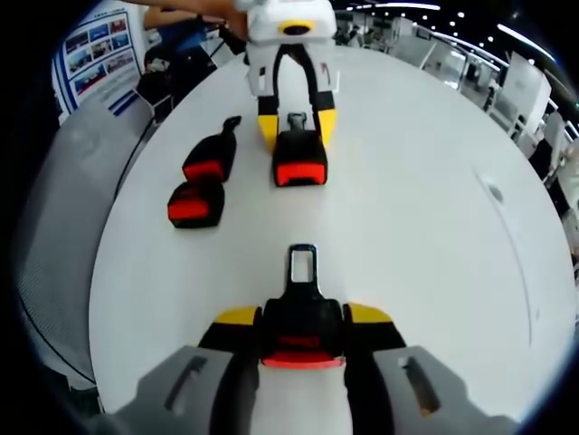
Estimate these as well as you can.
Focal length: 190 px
shallower of the spot at pixel [434, 94] and the spot at pixel [274, 225]: The spot at pixel [274, 225].
the spot at pixel [331, 160] depth (from camera): 20.7 cm.
dist the spot at pixel [331, 160] to the spot at pixel [274, 225]: 10.2 cm.
the spot at pixel [256, 175] depth (from camera): 19.9 cm.
the spot at pixel [253, 273] observed depth: 14.4 cm.
the spot at pixel [227, 227] z-depth: 16.6 cm.
estimated depth of the spot at pixel [154, 300]: 12.8 cm.
